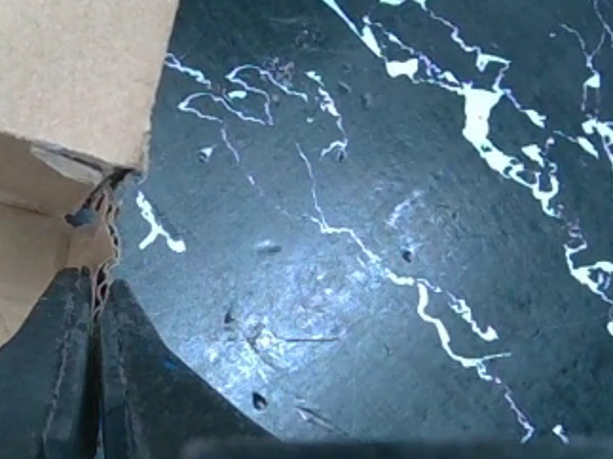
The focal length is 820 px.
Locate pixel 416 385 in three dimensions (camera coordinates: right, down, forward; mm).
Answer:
(23, 35, 195)

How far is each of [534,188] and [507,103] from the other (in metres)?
0.02

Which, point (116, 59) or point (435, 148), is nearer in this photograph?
point (116, 59)

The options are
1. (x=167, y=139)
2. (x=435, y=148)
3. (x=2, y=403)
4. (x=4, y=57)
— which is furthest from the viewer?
(x=435, y=148)

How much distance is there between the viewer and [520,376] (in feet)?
0.67

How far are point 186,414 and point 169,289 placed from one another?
0.311ft

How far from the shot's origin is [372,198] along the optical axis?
19.5 centimetres

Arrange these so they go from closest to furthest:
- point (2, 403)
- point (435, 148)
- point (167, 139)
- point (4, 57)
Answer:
point (2, 403) < point (4, 57) < point (167, 139) < point (435, 148)

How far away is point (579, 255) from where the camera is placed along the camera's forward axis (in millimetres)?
212

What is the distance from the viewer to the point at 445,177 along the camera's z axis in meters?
0.20

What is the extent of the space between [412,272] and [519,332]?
0.03 metres

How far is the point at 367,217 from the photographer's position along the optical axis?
0.19 metres

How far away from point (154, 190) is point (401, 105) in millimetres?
61

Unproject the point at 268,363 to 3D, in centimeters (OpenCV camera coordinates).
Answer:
(-0.9, 2.9, 18.3)

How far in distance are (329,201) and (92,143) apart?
8.8 cm

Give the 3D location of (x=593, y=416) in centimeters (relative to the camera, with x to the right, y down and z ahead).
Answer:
(6.3, 4.2, 20.9)

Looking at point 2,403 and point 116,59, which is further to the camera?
point 116,59

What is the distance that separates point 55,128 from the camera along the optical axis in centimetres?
10.8

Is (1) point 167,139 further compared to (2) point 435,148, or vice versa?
(2) point 435,148

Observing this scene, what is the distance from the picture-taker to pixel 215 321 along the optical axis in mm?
180

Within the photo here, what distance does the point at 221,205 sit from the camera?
0.18 meters

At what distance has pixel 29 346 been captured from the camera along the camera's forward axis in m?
0.10
